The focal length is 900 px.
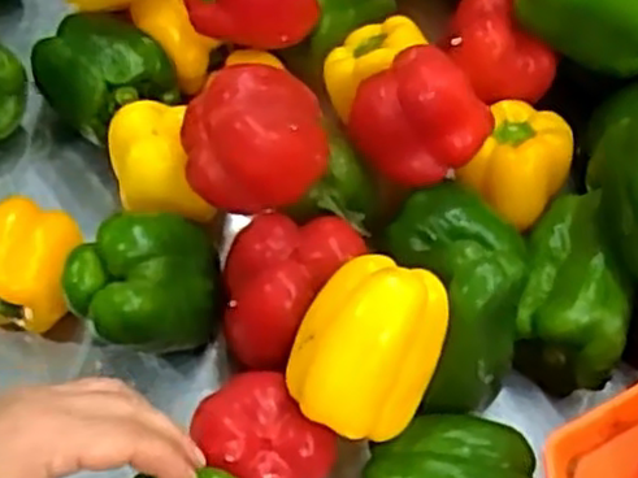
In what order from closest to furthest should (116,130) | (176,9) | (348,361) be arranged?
(348,361) → (116,130) → (176,9)

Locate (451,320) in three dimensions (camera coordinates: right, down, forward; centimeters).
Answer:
(7.5, 4.6, 50.8)

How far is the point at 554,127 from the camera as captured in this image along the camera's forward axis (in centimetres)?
62.4

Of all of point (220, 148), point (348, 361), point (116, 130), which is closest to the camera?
point (348, 361)

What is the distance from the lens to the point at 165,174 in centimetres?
59.1

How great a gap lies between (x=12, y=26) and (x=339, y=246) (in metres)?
0.380

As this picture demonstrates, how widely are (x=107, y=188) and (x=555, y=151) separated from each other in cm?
32.6

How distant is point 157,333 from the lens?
537 mm

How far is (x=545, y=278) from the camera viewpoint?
0.580 meters

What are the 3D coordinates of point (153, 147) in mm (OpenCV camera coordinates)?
(-108, -60, 589)

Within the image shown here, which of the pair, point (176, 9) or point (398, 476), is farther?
point (176, 9)

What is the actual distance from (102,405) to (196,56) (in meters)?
0.340

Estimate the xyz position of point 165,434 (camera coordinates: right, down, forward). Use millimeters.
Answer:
(-71, 91, 420)

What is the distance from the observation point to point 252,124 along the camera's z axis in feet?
1.727

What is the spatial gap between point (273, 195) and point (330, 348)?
11.1 centimetres

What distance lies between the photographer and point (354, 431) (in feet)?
1.580

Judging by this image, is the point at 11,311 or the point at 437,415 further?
the point at 11,311

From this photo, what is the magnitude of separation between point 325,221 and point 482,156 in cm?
14.0

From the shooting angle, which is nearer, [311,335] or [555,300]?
[311,335]

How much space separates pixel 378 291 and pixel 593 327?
0.484 feet

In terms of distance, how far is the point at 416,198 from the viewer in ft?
1.951

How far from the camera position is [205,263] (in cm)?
57.5

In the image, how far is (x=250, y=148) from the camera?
527 mm
